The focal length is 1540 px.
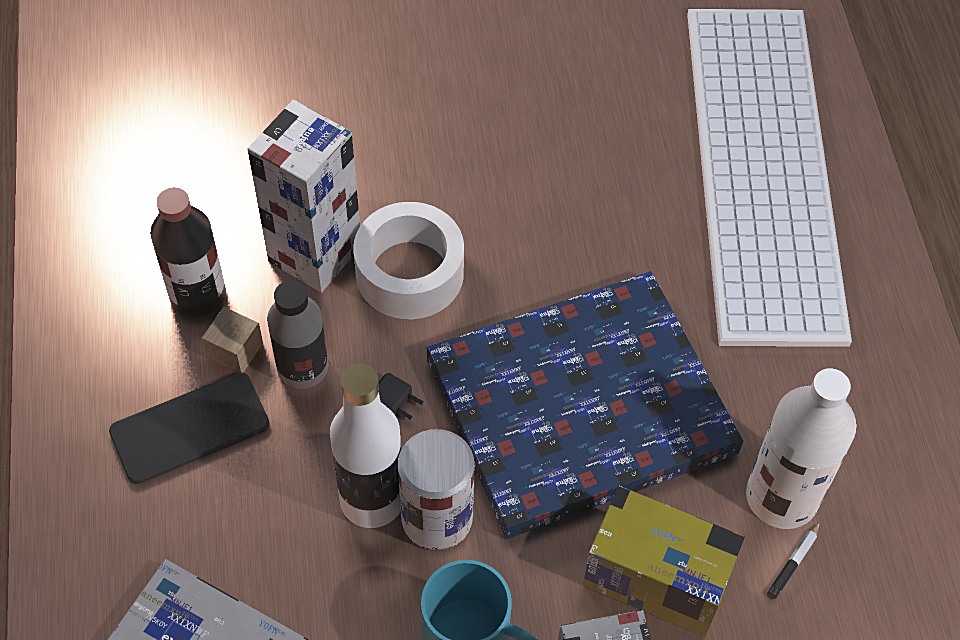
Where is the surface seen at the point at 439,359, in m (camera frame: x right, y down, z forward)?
(-0.039, 0.038, 1.478)

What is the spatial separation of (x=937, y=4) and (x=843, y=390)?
1.572m

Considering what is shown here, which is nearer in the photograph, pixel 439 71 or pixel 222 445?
pixel 222 445

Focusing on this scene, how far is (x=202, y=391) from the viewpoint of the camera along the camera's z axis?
1479mm

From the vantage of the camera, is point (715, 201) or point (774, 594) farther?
point (715, 201)

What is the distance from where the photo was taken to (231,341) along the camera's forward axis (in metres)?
1.471

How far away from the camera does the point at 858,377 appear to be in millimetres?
1508

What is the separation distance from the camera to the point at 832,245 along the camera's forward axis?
1.571 meters

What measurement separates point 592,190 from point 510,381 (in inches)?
10.35

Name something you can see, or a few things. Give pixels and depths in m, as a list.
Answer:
- phone [188, 427]: 1.459 m
- bottle [187, 255]: 1.439 m

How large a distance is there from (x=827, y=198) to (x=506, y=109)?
35.6 cm

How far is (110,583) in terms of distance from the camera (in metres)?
1.386

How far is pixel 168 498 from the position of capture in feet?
4.691

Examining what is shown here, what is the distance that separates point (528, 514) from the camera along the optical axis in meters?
1.397

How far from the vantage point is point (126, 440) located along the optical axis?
1451 millimetres

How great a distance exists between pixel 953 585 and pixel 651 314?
0.377 meters

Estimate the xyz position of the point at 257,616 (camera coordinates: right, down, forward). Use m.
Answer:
(-0.196, 0.261, 1.354)

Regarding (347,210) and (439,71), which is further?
(439,71)
